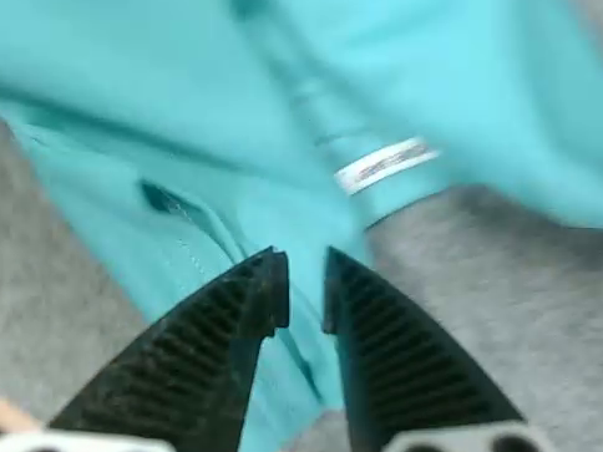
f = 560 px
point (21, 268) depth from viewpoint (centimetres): 20
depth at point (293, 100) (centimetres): 17
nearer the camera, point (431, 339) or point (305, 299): point (431, 339)
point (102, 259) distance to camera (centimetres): 19
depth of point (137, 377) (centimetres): 9
